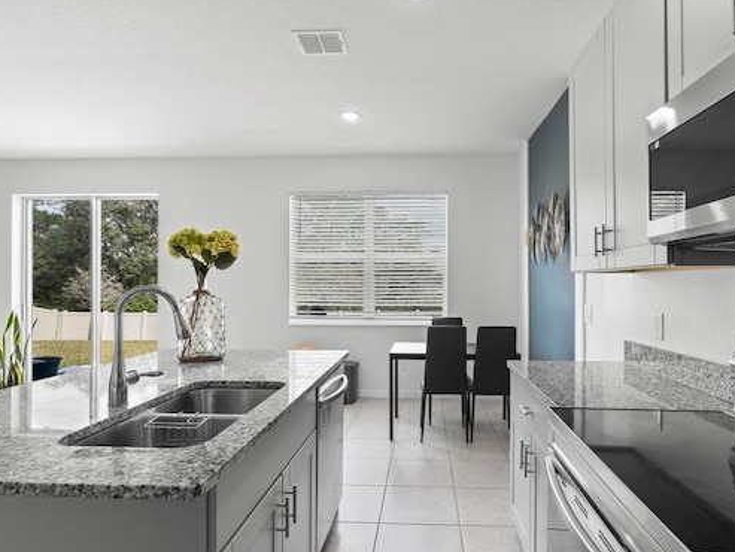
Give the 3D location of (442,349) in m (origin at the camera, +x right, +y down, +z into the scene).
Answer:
(0.59, 0.58, 4.07)

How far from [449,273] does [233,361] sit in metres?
3.45

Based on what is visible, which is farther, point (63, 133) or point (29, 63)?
point (63, 133)

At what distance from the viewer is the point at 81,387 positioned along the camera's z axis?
1.89 m

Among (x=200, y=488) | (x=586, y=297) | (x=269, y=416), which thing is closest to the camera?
(x=200, y=488)

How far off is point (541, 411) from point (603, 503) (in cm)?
72

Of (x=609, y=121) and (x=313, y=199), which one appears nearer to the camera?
(x=609, y=121)

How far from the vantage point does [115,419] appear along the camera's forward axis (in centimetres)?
149

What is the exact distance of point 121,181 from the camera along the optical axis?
6.02 m

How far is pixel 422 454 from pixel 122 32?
125 inches

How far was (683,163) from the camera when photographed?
51.5 inches

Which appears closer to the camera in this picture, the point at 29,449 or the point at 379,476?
the point at 29,449

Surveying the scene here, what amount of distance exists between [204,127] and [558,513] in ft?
14.3

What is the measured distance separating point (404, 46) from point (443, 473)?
8.57 ft

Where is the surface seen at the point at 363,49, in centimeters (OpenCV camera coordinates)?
(-2, -131, 310)

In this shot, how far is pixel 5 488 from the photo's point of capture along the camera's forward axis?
99 cm

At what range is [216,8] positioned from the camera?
106 inches

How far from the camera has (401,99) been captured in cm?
391

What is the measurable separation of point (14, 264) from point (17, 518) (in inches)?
239

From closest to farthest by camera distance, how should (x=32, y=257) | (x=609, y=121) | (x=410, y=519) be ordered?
(x=609, y=121) → (x=410, y=519) → (x=32, y=257)

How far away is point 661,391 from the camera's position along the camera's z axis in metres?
1.79

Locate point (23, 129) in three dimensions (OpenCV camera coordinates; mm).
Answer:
(-3006, -1285, 4908)

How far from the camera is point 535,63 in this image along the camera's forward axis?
3200 mm
